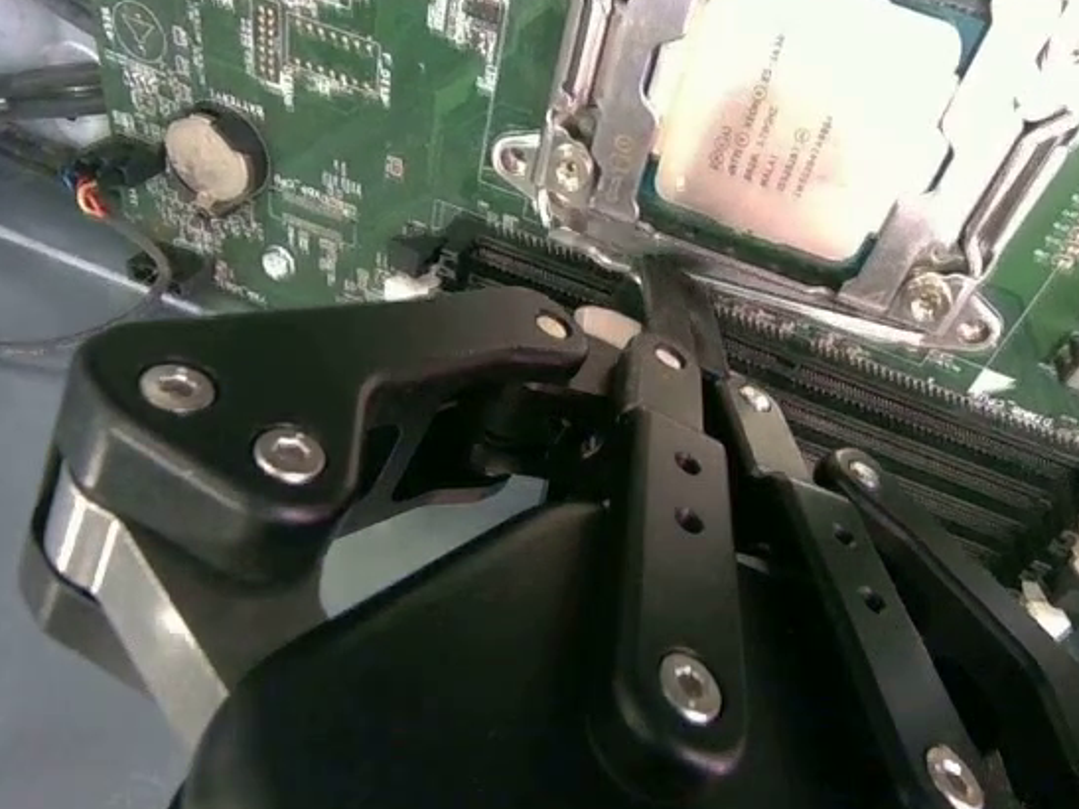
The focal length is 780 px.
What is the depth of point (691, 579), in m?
0.076
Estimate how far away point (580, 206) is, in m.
0.153
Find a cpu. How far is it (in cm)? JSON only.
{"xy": [831, 113], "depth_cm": 12.7}
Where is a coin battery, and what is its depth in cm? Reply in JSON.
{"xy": [215, 158], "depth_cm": 16.9}
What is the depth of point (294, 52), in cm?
15.6
